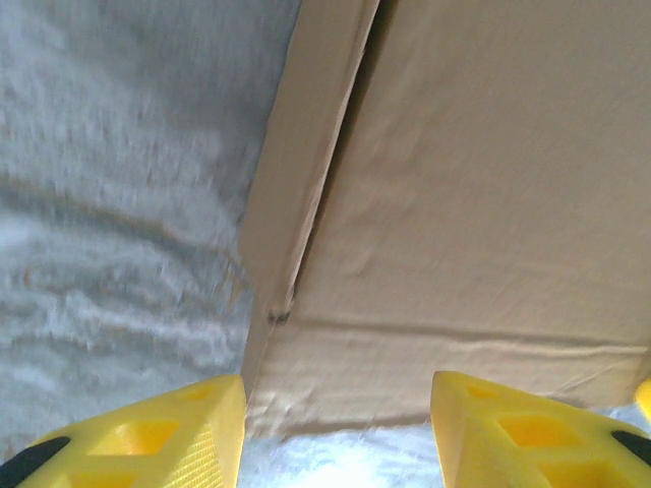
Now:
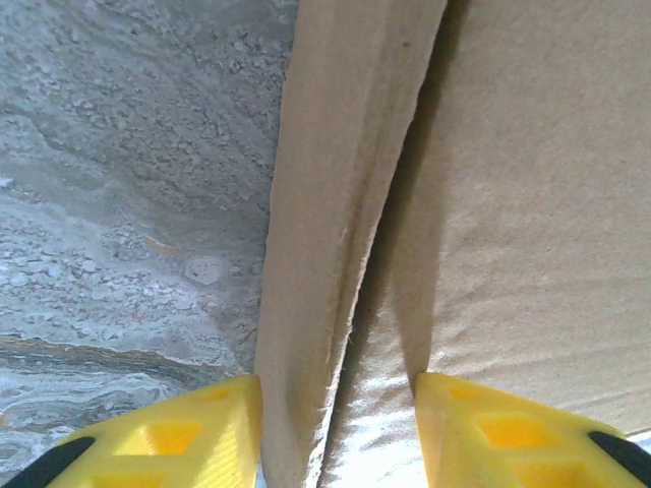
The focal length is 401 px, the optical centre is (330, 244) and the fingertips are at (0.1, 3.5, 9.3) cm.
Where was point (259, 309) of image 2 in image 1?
[249, 192]
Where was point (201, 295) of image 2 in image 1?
[204, 168]
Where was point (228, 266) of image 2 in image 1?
[226, 143]
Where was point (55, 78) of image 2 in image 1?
out of view
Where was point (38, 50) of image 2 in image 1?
out of view
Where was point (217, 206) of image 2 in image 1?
[220, 86]
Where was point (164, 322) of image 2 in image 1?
[171, 192]
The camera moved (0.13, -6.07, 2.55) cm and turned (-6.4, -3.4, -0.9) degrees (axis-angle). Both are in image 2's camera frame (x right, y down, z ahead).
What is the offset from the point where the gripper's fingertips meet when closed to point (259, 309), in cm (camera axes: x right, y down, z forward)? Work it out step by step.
Same point in image 1: (249, 192)
Lens distortion: small
Without the rotation = (249, 192) rotated by (6.4, 3.4, 0.9) degrees = (273, 145)
Disparity in y = 145 − 309 = -164 px
Pixels from centre = 145 − 244 = -99 px
Depth = (focal length × move down − pixels from centre × move ahead) / disparity = (401 × (-6.07) − (-99) × 2.55) / (-164) = (-2434.07 − (-252.45)) / (-164) = -2181.62 / (-164) = 13.3 cm
Right of the camera = (x − centre x) × depth / focal length = (259 − 330) × 13.3 / 401 = -2.4 cm
Down from the camera = (y − centre y) × depth / focal length = (309 − 244) × 13.3 / 401 = 2.2 cm
From the fingertips = (right, down, depth) − fingertips = (-2.4, 2.2, 13.3) − (0.1, 3.5, 9.3) = (-2.5, -1.3, 4.0) cm
Between the fingers? no
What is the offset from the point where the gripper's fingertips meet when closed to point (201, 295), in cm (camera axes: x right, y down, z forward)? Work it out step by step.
Same point in image 1: (204, 168)
Lens distortion: small
Without the rotation = (204, 168) rotated by (6.4, 3.4, 0.9) degrees = (228, 120)
Disparity in y = 120 − 295 = -175 px
Pixels from centre = 120 − 244 = -124 px
Depth = (focal length × move down − pixels from centre × move ahead) / disparity = (401 × (-6.07) − (-124) × 2.55) / (-175) = (-2434.07 − (-316.2)) / (-175) = -2117.87 / (-175) = 12.1 cm
Right of the camera = (x − centre x) × depth / focal length = (201 − 330) × 12.1 / 401 = -3.9 cm
Down from the camera = (y − centre y) × depth / focal length = (295 − 244) × 12.1 / 401 = 1.5 cm
From the fingertips = (right, down, depth) − fingertips = (-3.9, 1.5, 12.1) − (0.1, 3.5, 9.3) = (-4.0, -2.0, 2.8) cm
Between the fingers? no
